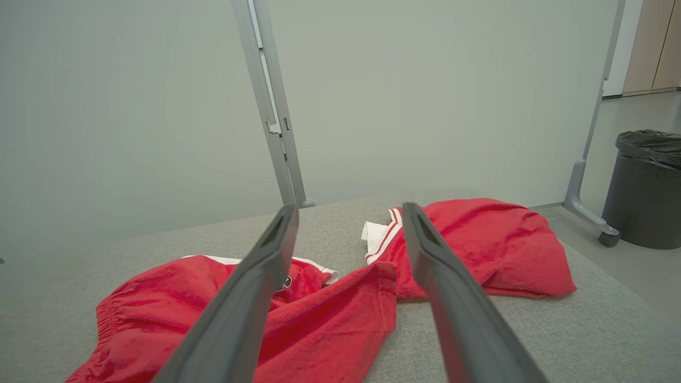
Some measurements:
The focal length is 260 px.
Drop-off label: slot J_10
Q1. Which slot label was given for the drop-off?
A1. The drop-off label is slot J_10.

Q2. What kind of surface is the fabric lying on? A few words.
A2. Grey, carpet-like surface

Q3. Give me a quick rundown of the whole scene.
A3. Crumpled red fabric with white trim lies on a grey textured surface, with two dark blurry gripper fingers in the foreground. Behind it are large pale panels with metal frames. A dark bin with a black liner stands on the floor at the right.

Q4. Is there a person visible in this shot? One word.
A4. No

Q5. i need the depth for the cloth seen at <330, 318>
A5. Approx. 0.223 metres

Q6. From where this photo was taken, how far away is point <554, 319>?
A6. Approx. 0.245 metres

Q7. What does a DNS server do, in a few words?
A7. Translates domain names into IP addresses

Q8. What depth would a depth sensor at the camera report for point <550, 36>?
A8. Approx. 0.701 metres

